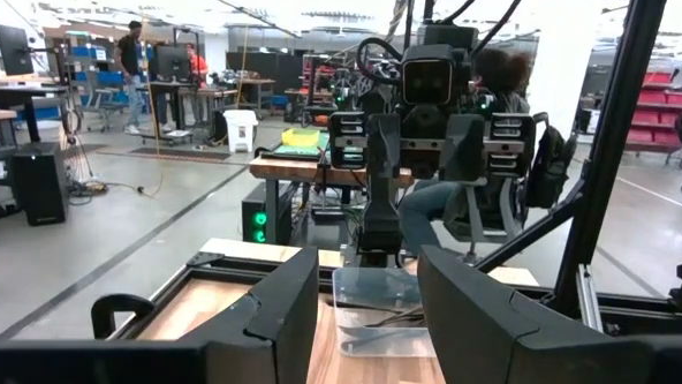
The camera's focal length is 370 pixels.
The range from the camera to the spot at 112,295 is 0.6 m.
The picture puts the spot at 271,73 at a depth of 5.5 m.
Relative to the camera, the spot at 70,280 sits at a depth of 2.3 m.
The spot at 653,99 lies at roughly 4.9 m from the camera.
